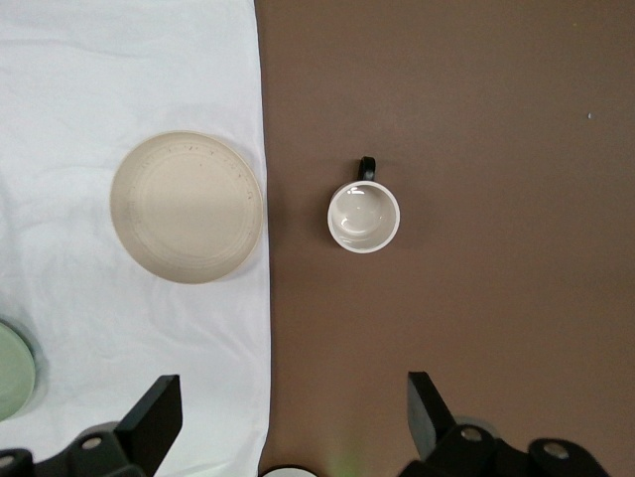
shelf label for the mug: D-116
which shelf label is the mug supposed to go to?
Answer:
D-116
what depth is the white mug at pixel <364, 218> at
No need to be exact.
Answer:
Approx. 59 cm
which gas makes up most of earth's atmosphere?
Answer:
nitrogen
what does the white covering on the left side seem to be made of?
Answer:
fabric
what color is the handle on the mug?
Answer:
black
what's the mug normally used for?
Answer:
drinking hot drinks
